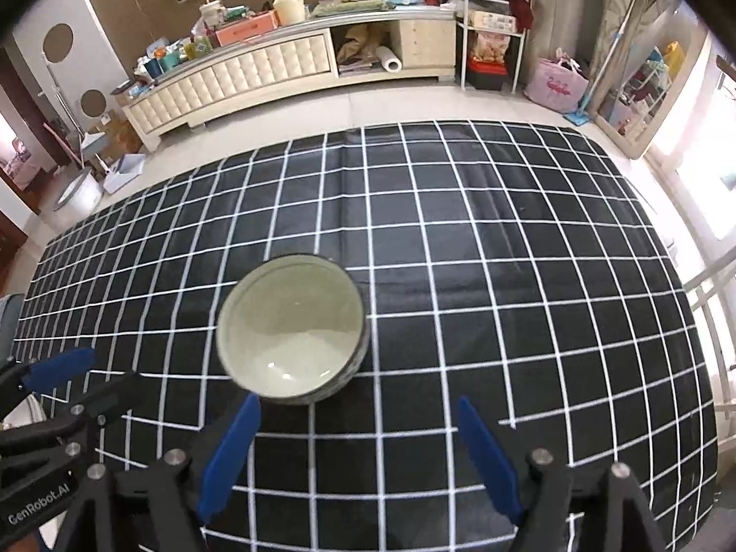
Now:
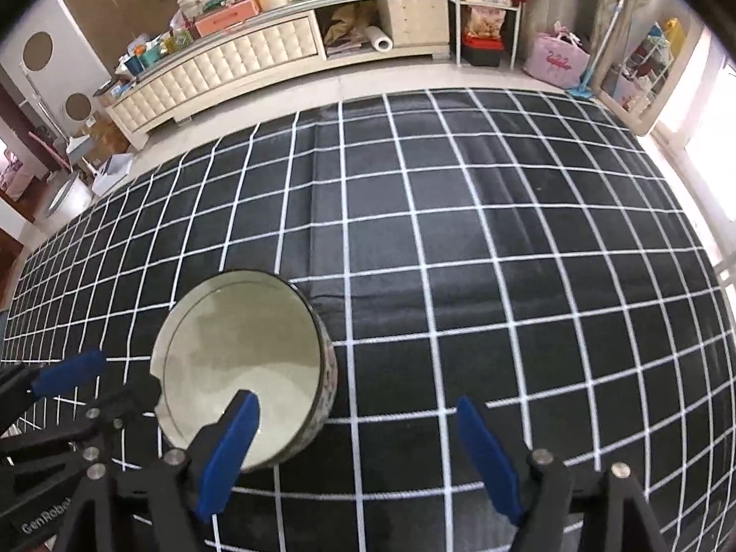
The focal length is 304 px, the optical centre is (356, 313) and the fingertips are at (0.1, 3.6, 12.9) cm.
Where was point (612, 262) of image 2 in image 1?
[578, 266]
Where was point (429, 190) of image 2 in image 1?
[434, 206]
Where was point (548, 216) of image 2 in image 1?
[527, 229]
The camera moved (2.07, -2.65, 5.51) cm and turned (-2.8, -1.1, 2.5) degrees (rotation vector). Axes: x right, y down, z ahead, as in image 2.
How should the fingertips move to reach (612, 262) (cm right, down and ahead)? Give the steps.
In image 1: (578, 266)
Lens distortion: too large to triangulate
Depth ≈ 16.5 cm
Right of the camera ≈ 19.1 cm
Down from the camera ≈ -3.8 cm
From the fingertips = (right, down, depth) − fingertips = (19.1, -3.8, 16.5) − (0.1, 3.6, 12.9) = (19.0, -7.4, 3.6) cm
Between the fingers? no
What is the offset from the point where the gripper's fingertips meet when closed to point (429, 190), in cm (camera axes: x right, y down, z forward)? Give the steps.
In image 1: (434, 206)
Lens distortion: small
Without the rotation = (434, 206) rotated by (2.8, 1.1, -2.5) degrees = (437, 185)
Parallax in x = 437 − 429 = 8 px, too small to triangulate
Depth ≈ 20.9 cm
Right of the camera ≈ 5.4 cm
Down from the camera ≈ -9.2 cm
From the fingertips = (right, down, depth) − fingertips = (5.4, -9.2, 20.9) − (0.1, 3.6, 12.9) = (5.3, -12.8, 8.0) cm
Between the fingers? no
